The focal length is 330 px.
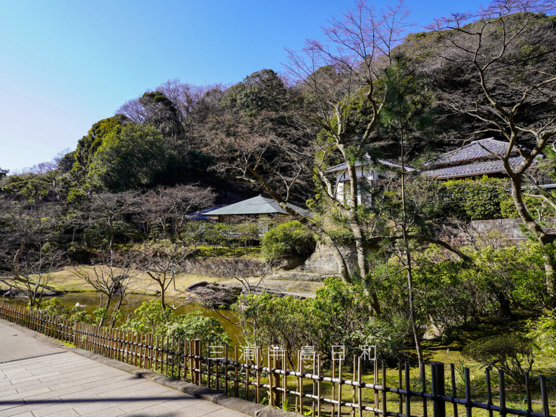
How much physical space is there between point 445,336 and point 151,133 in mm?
26166

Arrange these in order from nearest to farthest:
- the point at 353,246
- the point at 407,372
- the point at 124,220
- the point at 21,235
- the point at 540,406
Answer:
the point at 407,372
the point at 540,406
the point at 353,246
the point at 21,235
the point at 124,220

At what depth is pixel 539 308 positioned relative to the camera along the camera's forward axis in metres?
6.37

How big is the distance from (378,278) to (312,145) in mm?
6567

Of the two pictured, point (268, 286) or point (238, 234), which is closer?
point (268, 286)

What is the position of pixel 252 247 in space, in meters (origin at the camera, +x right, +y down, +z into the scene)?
(-1.53, 2.41, 20.47)

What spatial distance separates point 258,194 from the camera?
110 ft

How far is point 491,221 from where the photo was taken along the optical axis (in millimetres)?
10078

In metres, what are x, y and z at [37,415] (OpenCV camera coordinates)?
(-2.34, 2.02, 3.30)

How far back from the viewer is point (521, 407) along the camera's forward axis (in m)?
2.99

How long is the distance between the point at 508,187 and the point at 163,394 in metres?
10.8

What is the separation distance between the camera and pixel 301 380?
10.2ft

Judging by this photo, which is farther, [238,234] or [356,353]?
[238,234]

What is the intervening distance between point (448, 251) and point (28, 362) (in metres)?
9.54

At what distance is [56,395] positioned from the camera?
380 centimetres

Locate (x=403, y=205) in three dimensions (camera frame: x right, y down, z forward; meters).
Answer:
(1.68, -0.04, 4.34)

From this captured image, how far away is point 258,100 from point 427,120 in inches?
914

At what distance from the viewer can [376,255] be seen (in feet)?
17.6

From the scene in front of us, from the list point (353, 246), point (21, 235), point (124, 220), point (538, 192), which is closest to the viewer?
point (538, 192)

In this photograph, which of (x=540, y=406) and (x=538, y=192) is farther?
(x=538, y=192)

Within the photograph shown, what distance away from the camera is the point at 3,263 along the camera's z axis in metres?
18.1

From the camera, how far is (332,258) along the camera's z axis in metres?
12.9

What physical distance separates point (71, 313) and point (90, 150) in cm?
2573
